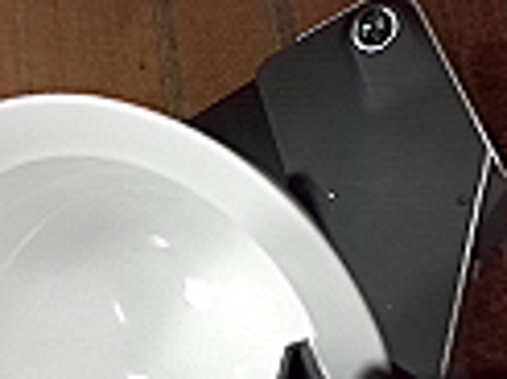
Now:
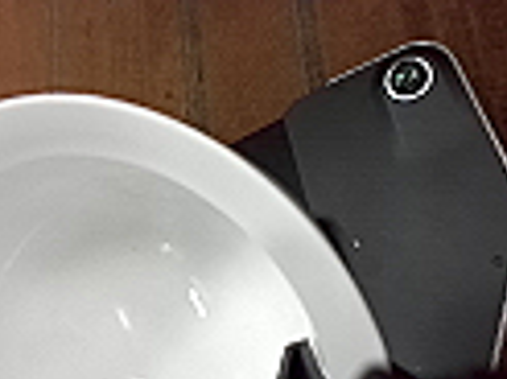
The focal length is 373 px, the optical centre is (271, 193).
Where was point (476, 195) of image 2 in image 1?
[439, 140]
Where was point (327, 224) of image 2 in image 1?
[301, 179]
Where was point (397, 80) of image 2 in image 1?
[364, 31]
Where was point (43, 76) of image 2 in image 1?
[9, 52]
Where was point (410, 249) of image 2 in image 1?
[380, 196]
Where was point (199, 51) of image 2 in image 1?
[170, 18]
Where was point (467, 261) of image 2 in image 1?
[433, 203]
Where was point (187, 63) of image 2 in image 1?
[158, 31]
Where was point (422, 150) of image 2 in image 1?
[389, 100]
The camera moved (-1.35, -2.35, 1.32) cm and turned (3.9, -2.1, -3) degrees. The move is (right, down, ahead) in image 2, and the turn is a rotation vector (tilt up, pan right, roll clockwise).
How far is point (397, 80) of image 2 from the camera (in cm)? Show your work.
Same point in image 1: (364, 31)
Lens distortion: small
Without the rotation = (364, 31) rotated by (-3.9, 2.1, 3) degrees = (384, 64)
Disparity in y = 64 - 80 = -16 px
Pixels from centre = 64 - 193 = -129 px
Depth = (focal length × move down - pixels from centre × move ahead) / disparity = (373 × (-2.35) - (-129) × 1.32) / (-16) = (-876.55 - (-170.28)) / (-16) = -706.27 / (-16) = 44.1 cm
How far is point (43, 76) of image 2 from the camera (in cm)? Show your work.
Same point in image 1: (9, 52)
Lens distortion: small
Without the rotation = (9, 52) rotated by (-3.9, 2.1, 3) degrees = (41, 71)
Disparity in y = 71 - 76 = -5 px, too small to triangulate
Depth ≈ 131.7 cm
